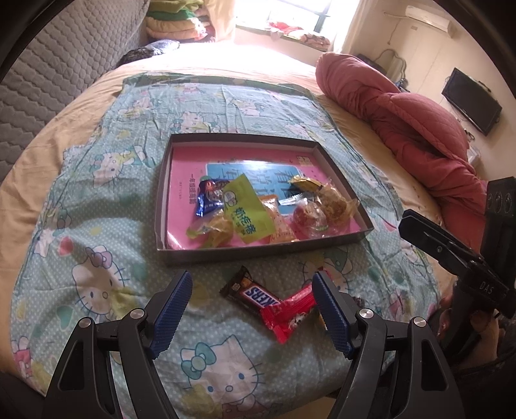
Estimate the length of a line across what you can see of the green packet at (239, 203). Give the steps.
True size ~ 7.6 cm
Edge pixels: (227, 183), (262, 238)
Size in the image = sqrt((262 - 227)**2 + (238 - 183)**2) = 65 px
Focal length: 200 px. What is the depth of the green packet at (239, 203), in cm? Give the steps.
Distance = focal length * true size / size in the image = 200 * 7.6 / 65 = 23.4 cm
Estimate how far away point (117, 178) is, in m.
0.244
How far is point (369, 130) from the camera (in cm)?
66.0
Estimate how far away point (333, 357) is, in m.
0.177
